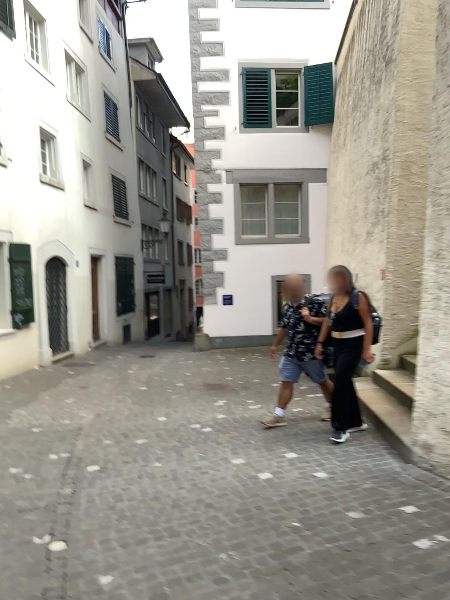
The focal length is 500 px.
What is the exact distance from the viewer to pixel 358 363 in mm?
4680

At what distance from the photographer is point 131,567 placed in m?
2.89

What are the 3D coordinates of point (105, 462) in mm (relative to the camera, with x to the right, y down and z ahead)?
(-1168, 1658, 4934)

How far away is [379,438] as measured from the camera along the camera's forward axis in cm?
448

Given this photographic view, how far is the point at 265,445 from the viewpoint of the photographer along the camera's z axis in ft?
15.6

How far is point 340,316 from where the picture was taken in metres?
4.74

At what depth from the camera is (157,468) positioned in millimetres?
4539

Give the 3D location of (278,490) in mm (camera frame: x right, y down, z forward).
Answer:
(402, 1437, 3664)

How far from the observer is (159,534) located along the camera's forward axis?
10.6 feet

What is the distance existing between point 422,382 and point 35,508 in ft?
10.4

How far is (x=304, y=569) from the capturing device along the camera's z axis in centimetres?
261

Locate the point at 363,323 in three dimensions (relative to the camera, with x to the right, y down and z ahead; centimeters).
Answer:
(130, 28, 467)

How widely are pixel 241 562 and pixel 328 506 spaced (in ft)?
2.58

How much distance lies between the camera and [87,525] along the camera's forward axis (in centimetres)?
354

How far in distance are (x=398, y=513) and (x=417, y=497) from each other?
0.96 ft
